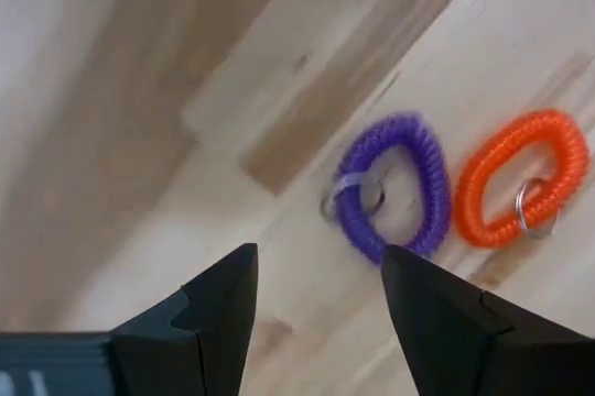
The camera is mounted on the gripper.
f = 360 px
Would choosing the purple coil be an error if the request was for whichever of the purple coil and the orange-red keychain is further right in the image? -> yes
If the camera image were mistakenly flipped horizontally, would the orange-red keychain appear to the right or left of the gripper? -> left
